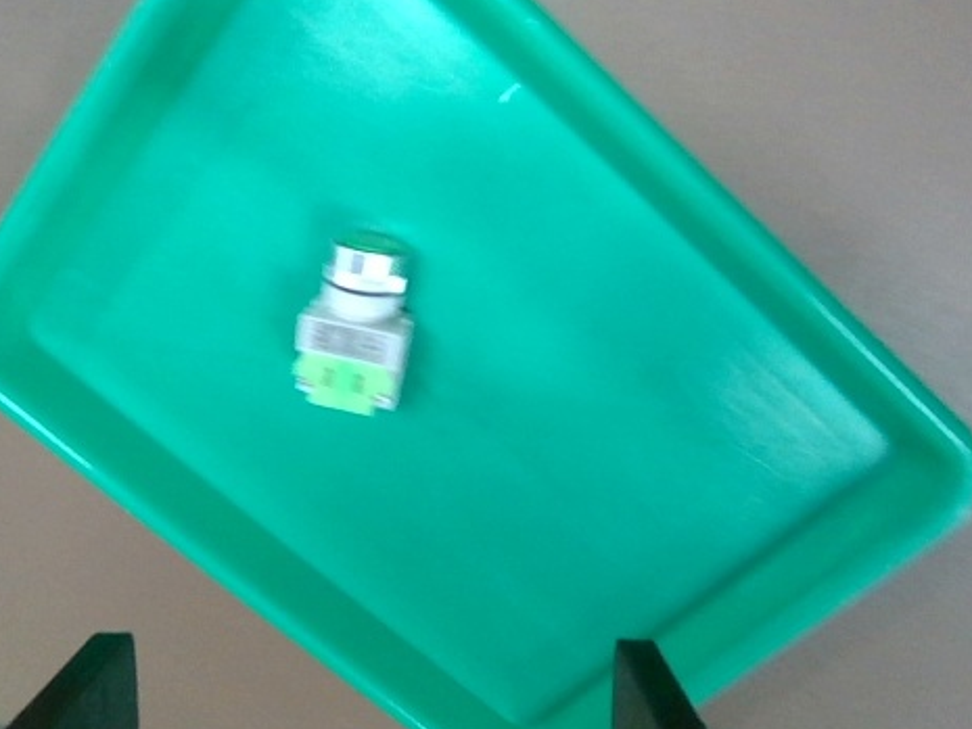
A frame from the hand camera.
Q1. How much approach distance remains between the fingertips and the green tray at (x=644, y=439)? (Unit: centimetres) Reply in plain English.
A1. Approximately 16.3cm.

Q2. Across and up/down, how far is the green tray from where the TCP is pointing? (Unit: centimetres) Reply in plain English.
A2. Move the gripper 9.7cm to the right and 2.5cm up.

